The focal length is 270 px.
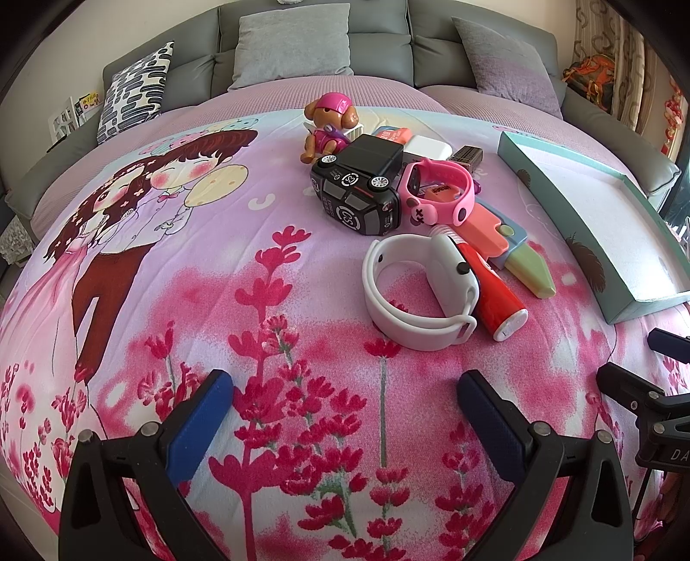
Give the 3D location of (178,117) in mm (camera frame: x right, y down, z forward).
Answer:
(-453, -492, 494)

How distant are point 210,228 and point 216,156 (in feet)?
0.443

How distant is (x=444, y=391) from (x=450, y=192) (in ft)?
0.419

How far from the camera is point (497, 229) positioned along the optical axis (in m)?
0.137

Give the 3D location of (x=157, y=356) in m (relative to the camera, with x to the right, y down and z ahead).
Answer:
(-0.096, 0.031, 0.110)

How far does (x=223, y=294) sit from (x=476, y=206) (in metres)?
0.160

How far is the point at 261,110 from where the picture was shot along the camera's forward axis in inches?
15.54

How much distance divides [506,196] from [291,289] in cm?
19.4

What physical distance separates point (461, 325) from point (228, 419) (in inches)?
4.03

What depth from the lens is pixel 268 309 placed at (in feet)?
0.412

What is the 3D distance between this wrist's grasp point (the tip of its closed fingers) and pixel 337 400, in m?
0.032

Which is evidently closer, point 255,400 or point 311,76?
point 255,400

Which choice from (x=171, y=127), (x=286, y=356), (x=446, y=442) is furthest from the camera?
(x=171, y=127)

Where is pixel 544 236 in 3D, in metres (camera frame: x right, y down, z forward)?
(0.154, -0.046, 0.157)

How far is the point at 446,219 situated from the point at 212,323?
13.6 cm

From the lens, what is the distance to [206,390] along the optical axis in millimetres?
85

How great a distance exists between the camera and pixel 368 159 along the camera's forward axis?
166 millimetres

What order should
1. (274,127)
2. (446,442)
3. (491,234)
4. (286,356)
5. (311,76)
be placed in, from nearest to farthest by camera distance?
1. (446,442)
2. (286,356)
3. (491,234)
4. (274,127)
5. (311,76)

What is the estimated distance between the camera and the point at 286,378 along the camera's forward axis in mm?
106

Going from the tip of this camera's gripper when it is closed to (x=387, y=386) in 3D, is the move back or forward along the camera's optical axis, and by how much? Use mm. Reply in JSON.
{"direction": "back", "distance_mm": 28}

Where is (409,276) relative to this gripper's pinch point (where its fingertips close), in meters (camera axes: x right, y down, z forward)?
(0.035, -0.046, 0.007)

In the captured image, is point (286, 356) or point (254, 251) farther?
point (254, 251)

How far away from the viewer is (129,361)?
10.7 centimetres

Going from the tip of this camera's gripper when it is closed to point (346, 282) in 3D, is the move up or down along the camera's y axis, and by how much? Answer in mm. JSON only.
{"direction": "up", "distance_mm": 42}

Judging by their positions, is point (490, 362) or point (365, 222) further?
point (365, 222)

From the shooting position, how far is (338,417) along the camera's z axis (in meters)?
0.095

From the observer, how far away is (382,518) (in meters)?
0.070
